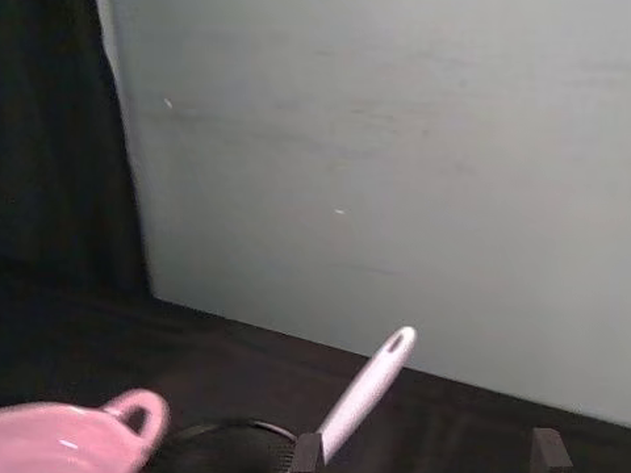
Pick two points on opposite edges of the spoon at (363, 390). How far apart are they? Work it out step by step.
Physical size ≈ 1.6 cm
Edge pixels: (352, 382), (378, 402)
Size in pixels = √((378 − 352)² + (402 − 382)²) = 33 px
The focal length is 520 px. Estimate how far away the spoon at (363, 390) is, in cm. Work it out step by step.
Distance = focal length × physical size / size in pixels = 520 × 1.6 / 33 = 25.2 cm
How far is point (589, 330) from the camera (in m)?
0.747
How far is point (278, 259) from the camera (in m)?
0.896
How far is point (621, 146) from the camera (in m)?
0.644
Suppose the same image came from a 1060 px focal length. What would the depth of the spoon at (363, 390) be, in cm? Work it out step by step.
Distance = focal length × physical size / size in pixels = 1060 × 1.6 / 33 = 51.4 cm
